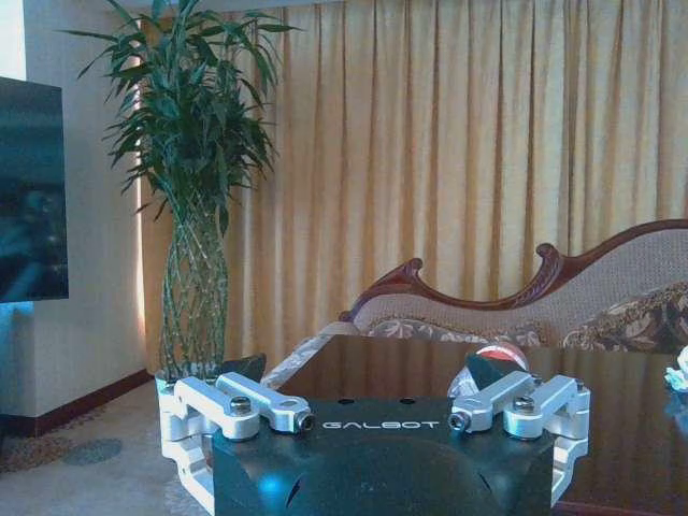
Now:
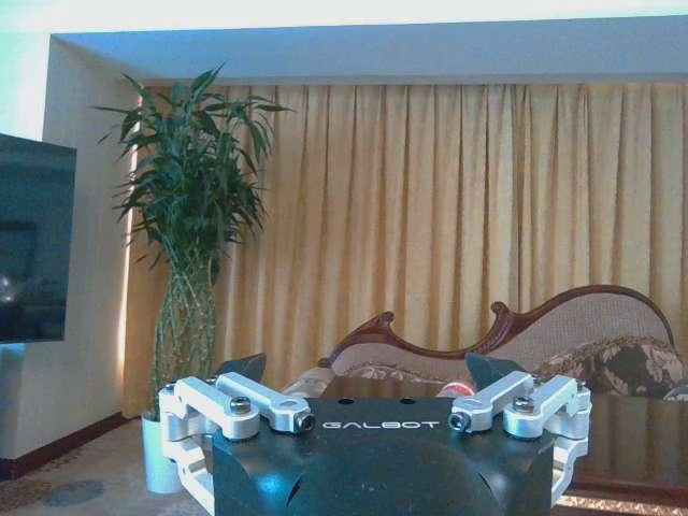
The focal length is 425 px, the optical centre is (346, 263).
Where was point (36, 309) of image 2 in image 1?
[35, 265]
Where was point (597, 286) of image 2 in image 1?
[666, 221]
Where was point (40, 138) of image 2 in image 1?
[23, 77]
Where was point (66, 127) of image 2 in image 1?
[53, 66]
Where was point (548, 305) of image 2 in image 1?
[606, 246]
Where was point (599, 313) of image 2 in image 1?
[671, 253]
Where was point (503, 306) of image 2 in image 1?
[551, 249]
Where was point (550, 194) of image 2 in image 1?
[610, 115]
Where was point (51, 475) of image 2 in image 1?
[73, 433]
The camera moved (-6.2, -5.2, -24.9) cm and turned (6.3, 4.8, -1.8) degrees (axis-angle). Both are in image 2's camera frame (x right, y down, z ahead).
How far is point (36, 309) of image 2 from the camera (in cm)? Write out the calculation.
Same point in image 1: (35, 265)
Lens distortion: small
With the camera's turn undone = (35, 265) rotated by (-6.3, -4.8, 1.8) degrees = (-26, 303)
Disparity in x = -26 − 36 = -62 px
Pixels from centre = -26 − 346 = -372 px
Depth = (focal length × move right − pixels from centre × move ahead) / disparity = (425 × (-6.2) − (-372) × (-24.9)) / (-62) = (-2635 − 9262.8) / (-62) = -11897.8 / (-62) = 191.9 cm
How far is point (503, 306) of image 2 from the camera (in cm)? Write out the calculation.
Same point in image 1: (551, 249)
Lens distortion: small
With the camera's turn undone = (551, 249) rotated by (-6.3, -4.8, 1.8) degrees = (509, 301)
Disparity in x = 509 − 503 = 6 px, too small to triangulate
Depth ≈ 211.1 cm
